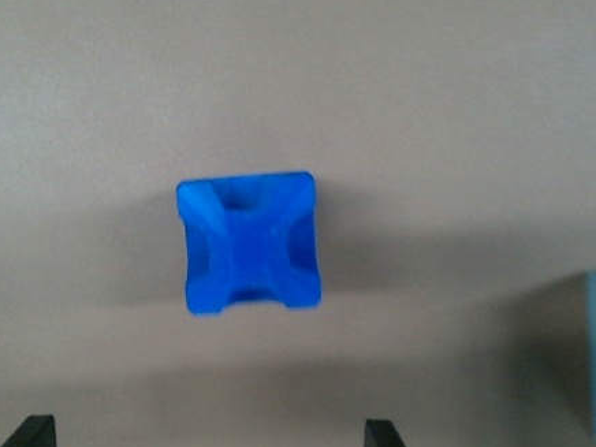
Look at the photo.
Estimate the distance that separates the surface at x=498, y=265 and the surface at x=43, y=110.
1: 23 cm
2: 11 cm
1
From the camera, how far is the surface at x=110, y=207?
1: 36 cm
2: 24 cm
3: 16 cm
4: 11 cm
2
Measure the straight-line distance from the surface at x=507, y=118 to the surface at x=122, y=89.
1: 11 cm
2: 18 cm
2
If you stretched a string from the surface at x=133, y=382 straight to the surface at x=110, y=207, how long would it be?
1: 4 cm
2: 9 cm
2
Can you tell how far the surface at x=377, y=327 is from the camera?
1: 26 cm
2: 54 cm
1
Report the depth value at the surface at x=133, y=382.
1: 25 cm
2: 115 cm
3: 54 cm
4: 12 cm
1
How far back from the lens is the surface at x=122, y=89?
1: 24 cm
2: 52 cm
1
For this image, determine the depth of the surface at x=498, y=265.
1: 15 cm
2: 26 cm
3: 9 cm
2
